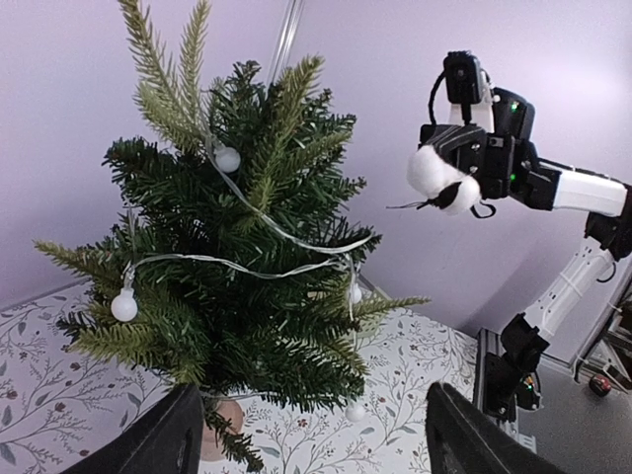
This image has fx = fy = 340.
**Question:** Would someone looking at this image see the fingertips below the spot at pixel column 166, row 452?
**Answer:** No.

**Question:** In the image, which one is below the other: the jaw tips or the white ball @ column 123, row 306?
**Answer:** The jaw tips appear below the white ball @ column 123, row 306 in the image.

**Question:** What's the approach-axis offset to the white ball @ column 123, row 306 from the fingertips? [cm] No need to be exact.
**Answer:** About 7 cm along the axis.

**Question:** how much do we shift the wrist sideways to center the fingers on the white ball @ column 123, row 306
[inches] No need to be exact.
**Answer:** 4 in left, more or less.

